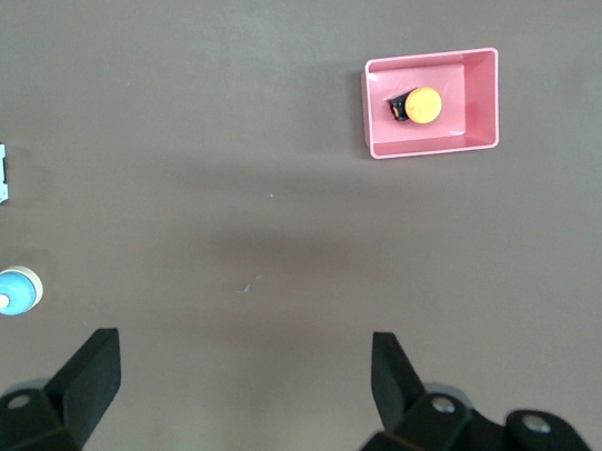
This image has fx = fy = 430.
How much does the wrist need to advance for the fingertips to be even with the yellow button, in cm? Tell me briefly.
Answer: The yellow button: 31.2 cm.
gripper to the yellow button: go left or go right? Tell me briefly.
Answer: Right!
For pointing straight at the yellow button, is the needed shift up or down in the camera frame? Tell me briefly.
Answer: Go up to aim at the yellow button.
